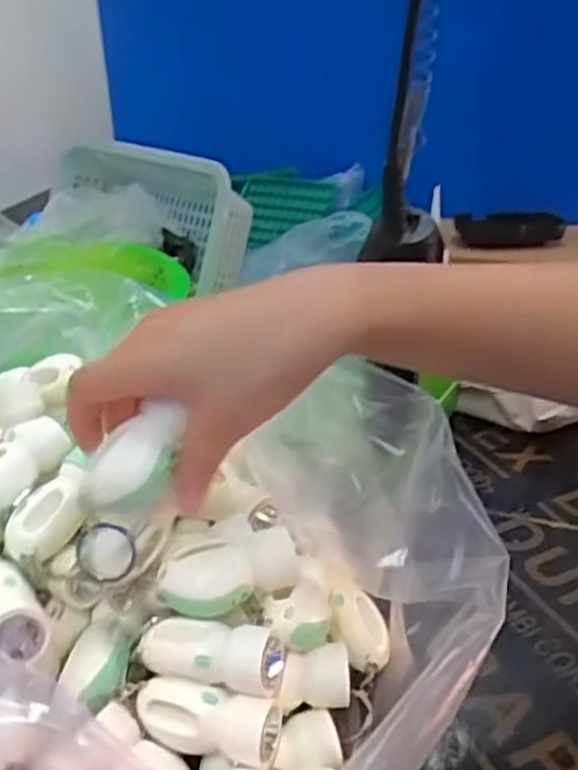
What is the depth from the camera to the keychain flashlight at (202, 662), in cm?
35.6
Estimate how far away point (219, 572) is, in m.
0.36
